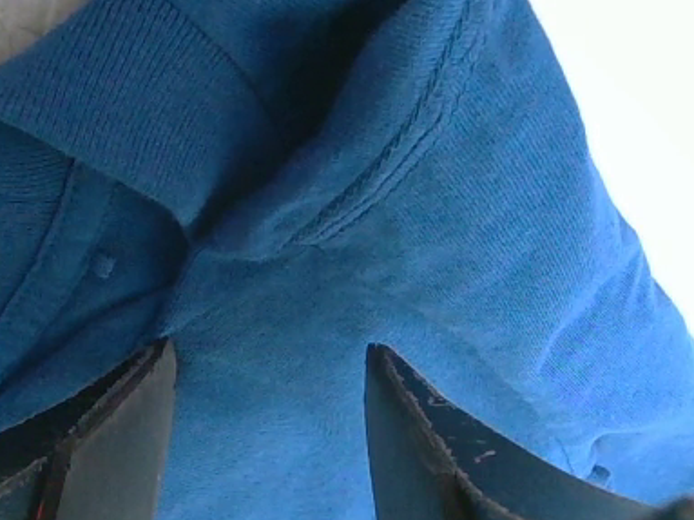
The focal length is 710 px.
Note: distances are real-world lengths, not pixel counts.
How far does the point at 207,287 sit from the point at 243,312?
1.1 centimetres

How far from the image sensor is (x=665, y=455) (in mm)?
267

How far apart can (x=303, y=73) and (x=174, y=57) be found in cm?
2.2

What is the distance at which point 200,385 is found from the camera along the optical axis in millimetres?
147

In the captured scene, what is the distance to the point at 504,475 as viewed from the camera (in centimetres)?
8.2

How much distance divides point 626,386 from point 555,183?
0.10 meters

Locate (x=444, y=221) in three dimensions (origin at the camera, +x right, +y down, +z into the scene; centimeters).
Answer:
(1.8, -0.7, 13.8)

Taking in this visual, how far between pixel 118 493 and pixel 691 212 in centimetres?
18.0

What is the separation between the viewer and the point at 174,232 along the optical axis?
0.12 meters

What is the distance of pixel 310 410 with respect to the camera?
0.541ft

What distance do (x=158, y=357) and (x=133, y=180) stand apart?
0.04 metres

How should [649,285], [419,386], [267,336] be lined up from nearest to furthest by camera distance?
[419,386], [267,336], [649,285]

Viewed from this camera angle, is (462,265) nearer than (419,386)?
No

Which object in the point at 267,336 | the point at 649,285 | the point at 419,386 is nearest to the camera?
the point at 419,386

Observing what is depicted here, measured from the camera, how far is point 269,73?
0.11 m

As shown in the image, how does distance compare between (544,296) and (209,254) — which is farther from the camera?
(544,296)

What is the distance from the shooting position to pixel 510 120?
0.433ft

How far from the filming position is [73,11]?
0.10m

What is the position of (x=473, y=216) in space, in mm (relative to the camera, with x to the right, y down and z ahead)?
(24, -8, 140)

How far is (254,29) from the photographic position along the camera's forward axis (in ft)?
0.35

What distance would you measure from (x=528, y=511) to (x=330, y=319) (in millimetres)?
85

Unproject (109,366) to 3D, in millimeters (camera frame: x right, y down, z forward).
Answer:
(-45, 20, 132)

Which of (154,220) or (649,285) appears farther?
(649,285)
